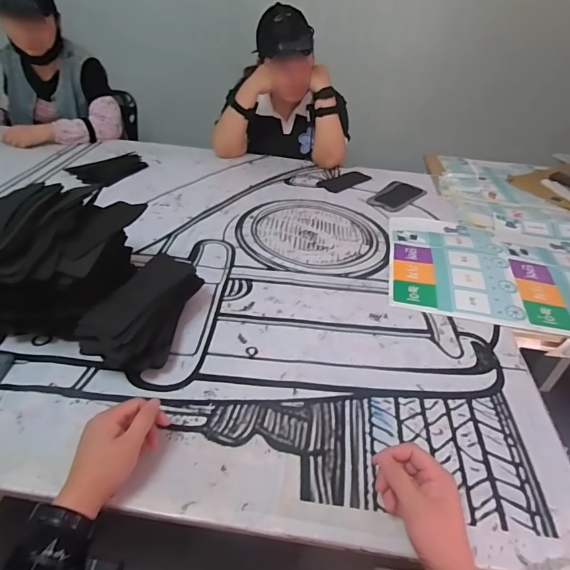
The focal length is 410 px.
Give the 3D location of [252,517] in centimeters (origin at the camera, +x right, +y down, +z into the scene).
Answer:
(-3.9, 27.6, 47.7)

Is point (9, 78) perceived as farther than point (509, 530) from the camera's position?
Yes

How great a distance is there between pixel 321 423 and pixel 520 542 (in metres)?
0.270

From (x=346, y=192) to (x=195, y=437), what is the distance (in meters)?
0.907

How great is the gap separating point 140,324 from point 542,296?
803 millimetres

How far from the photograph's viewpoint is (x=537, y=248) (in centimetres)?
101.9

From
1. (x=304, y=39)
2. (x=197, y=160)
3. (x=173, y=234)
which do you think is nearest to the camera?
(x=173, y=234)

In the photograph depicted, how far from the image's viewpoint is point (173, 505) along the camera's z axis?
19.18 inches

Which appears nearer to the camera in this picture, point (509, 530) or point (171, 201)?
point (509, 530)

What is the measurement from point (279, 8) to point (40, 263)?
1.176m

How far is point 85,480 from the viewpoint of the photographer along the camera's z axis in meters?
0.445

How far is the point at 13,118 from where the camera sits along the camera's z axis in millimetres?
1681

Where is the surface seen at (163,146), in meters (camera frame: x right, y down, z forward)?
(-0.439, -0.497, 1.460)

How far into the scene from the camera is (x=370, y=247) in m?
0.992

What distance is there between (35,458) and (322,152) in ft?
3.907

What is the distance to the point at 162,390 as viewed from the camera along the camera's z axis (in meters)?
0.620

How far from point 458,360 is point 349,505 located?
334 mm

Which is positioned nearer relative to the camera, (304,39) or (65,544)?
(65,544)

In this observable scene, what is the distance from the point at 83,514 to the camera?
1.422ft

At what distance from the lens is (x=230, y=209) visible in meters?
1.106

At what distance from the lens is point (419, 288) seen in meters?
0.861

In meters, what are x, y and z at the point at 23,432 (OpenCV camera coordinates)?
(-0.359, 0.202, 0.548)

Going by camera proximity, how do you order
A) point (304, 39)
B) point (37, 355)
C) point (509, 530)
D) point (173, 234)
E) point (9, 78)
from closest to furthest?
1. point (509, 530)
2. point (37, 355)
3. point (173, 234)
4. point (304, 39)
5. point (9, 78)
